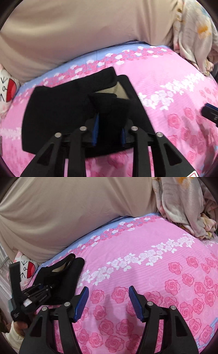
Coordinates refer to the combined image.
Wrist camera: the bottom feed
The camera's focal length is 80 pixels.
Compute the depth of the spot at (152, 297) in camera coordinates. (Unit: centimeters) Around 12.7 centimeters.
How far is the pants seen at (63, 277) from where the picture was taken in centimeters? Its depth is about 23.1 centimeters.
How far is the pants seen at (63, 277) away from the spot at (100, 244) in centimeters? 21.3 centimeters or so.
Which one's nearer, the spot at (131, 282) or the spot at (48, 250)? the spot at (131, 282)
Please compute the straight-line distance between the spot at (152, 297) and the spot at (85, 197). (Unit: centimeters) ~48.9 centimeters
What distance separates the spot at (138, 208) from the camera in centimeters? 36.9 centimeters or so.
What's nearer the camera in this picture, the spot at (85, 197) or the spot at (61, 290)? The spot at (61, 290) is in front.
